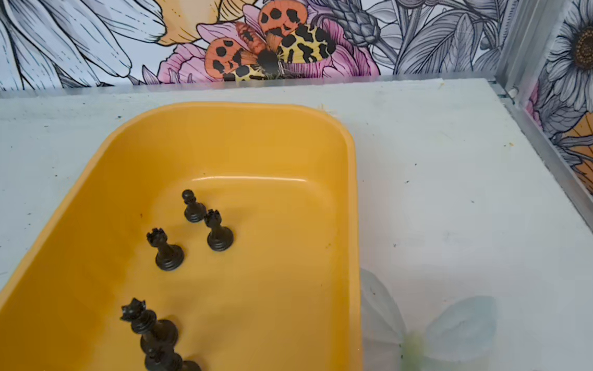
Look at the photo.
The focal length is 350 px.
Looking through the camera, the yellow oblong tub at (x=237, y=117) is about 27 cm away.
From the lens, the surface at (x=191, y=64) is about 44 cm away.
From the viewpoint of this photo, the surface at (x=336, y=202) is 27 cm away.
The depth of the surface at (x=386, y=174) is 30 cm.
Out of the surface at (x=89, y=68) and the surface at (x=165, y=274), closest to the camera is the surface at (x=165, y=274).
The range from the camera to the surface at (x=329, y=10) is 39 cm.
